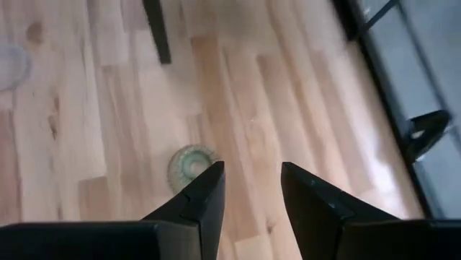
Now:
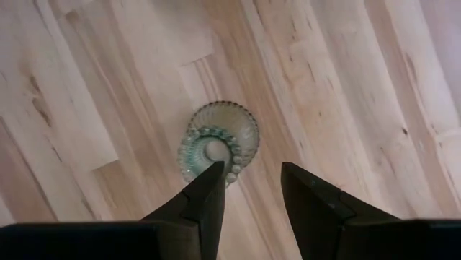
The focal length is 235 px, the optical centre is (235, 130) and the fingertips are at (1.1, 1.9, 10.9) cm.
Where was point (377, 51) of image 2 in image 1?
[304, 134]
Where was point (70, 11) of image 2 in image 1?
[107, 65]
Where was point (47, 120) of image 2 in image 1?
[54, 134]
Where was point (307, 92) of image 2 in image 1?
[260, 152]
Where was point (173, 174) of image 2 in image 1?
[149, 196]
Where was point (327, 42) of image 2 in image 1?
[275, 122]
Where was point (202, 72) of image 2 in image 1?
[190, 124]
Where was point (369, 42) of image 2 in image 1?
[300, 128]
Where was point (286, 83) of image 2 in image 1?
[246, 143]
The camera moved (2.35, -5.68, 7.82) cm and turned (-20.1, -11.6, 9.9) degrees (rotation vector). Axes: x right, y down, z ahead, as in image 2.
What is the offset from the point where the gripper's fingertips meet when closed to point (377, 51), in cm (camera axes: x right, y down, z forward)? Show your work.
Same point in image 1: (304, 134)
Lens distortion: small
With the camera's turn undone = (304, 134) rotated by (20.1, 11.6, -9.9) degrees = (359, 26)
Parallax in y = 26 - 51 = -25 px
Pixels from centre = 26 - 130 = -104 px
Depth = (focal length × move down - pixels from centre × move ahead) / parallax = (235 × (-5.68) - (-104) × 7.82) / (-25) = (-1334.8 - (-813.28)) / (-25) = -521.52 / (-25) = 20.9 cm
Right of the camera ≈ 12.8 cm
Down from the camera ≈ -7.1 cm
From the fingertips = (right, down, depth) - fingertips = (12.8, -7.1, 20.9) - (1.1, 1.9, 10.9) = (11.7, -9.0, 10.0) cm
Between the fingers? no
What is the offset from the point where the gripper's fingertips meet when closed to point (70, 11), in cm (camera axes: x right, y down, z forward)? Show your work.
Same point in image 1: (107, 65)
Lens distortion: small
With the camera's turn undone = (107, 65) rotated by (20.1, 11.6, -9.9) degrees = (133, -3)
Parallax in x = 133 - 70 = 63 px
Pixels from centre = 133 - 235 = -102 px
Depth = (focal length × move right - pixels from centre × move ahead) / parallax = (235 × 2.35 - (-102) × 7.82) / 63 = (552.25 - (-797.64)) / 63 = 1349.89 / 63 = 21.4 cm
Right of the camera ≈ -15.2 cm
Down from the camera ≈ -10.9 cm
From the fingertips = (right, down, depth) - fingertips = (-15.2, -10.9, 21.4) - (1.1, 1.9, 10.9) = (-16.3, -12.8, 10.5) cm
Between the fingers? no
